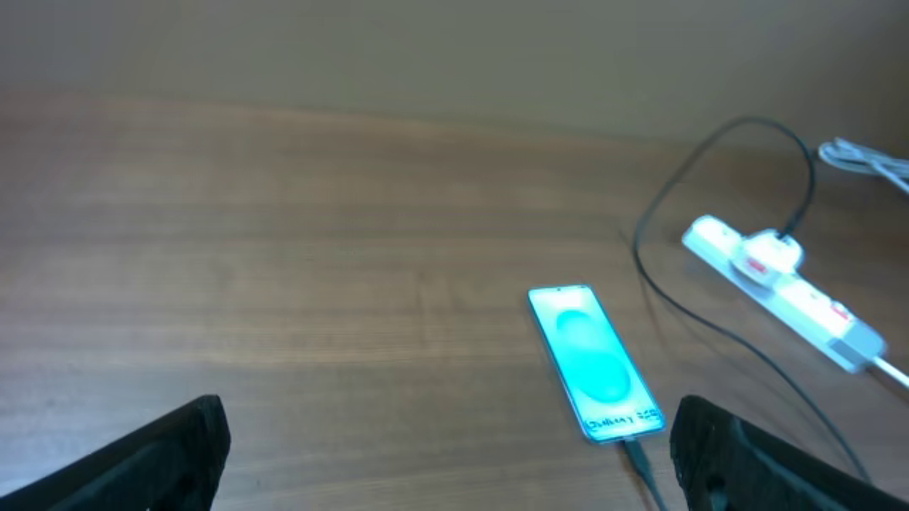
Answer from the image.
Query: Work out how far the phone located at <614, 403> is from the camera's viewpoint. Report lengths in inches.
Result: Its depth is about 14.4 in.
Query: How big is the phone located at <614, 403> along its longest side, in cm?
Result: About 14.7 cm.
